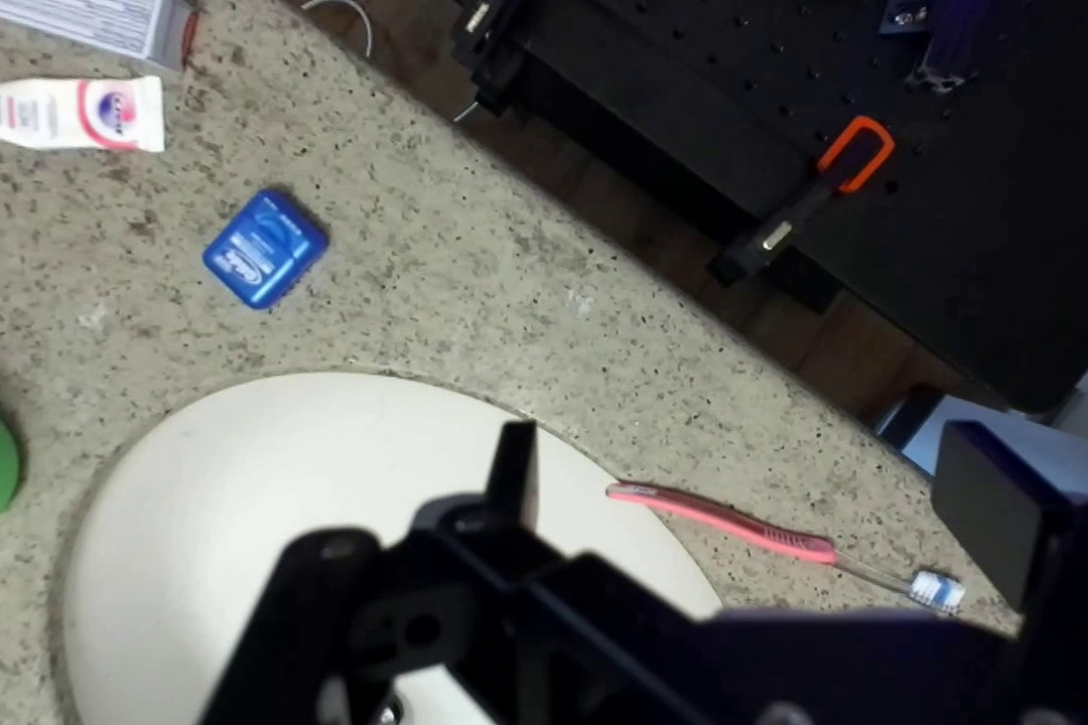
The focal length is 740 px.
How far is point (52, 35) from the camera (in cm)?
36.7
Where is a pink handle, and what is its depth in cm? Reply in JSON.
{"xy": [771, 537], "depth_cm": 39.2}
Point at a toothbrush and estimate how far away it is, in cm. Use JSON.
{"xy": [932, 590], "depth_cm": 40.0}
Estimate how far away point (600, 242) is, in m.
0.381
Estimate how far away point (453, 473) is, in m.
0.407
